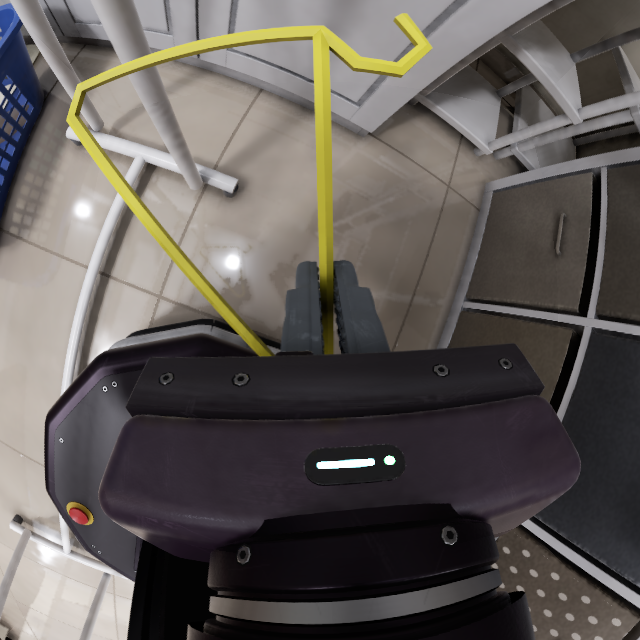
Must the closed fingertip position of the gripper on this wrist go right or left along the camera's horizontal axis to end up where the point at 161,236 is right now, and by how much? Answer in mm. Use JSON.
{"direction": "left", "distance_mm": 82}

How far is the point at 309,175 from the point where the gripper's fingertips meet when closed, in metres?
0.511

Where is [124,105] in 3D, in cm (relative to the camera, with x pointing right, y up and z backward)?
(-42.3, 46.4, -44.2)

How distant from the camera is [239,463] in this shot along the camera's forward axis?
0.172ft

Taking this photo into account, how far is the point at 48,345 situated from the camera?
0.463 m

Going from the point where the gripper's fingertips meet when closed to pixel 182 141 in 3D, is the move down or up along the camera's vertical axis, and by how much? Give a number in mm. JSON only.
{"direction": "up", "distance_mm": 203}

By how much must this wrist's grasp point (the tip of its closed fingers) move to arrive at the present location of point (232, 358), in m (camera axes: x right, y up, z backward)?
(-0.026, -0.033, 0.084)

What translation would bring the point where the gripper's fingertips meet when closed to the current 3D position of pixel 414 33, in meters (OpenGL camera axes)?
(0.042, 0.114, 0.069)

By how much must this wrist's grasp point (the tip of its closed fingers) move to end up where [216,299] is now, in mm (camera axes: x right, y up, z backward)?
(-55, -13, 15)

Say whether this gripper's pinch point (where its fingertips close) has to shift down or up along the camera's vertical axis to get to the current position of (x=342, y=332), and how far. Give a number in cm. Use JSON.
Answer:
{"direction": "down", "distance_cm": 2.8}

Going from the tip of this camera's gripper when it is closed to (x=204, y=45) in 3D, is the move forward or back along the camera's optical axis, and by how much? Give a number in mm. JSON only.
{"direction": "back", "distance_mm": 67}

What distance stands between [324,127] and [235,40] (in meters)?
0.065

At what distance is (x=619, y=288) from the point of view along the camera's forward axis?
326mm

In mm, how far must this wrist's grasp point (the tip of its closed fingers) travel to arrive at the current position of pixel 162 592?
413

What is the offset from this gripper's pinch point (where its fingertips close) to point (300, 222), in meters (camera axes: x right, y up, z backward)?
(-0.043, 0.176, -0.435)

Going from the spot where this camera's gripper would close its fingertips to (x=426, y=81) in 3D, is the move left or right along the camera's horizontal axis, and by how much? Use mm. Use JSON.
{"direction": "right", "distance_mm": 163}

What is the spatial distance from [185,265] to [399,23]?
16.4cm

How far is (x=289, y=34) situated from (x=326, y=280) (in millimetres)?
124

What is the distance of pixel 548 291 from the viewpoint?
0.473 meters

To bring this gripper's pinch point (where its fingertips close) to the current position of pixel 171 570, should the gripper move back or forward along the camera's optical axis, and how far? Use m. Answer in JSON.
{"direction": "forward", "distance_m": 0.109}
